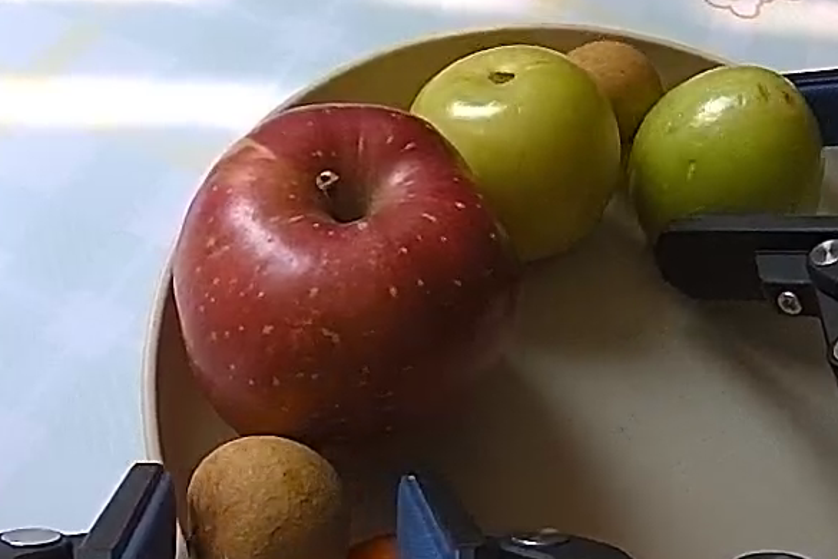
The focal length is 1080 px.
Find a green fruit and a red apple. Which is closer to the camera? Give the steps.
Green fruit: at (726, 138), depth ≈ 21.3 cm
Red apple: at (344, 267), depth ≈ 16.8 cm
Compare the depths: 16.8 < 21.3
Closer: red apple
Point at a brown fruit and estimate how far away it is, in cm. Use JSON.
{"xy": [265, 525], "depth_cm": 14.8}
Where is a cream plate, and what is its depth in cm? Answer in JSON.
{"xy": [671, 429], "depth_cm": 21.6}
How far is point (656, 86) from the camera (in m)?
0.248
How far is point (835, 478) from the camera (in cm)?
20.9
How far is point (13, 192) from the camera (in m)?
0.251
